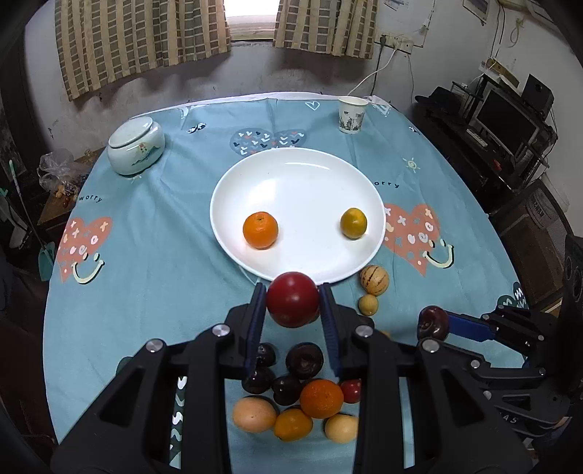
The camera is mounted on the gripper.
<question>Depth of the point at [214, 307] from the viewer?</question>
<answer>25.0 centimetres</answer>
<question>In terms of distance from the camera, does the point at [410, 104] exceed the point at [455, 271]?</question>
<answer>yes</answer>
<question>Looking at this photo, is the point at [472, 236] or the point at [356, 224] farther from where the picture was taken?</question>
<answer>the point at [472, 236]</answer>
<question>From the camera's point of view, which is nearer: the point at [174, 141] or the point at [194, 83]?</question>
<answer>the point at [174, 141]</answer>
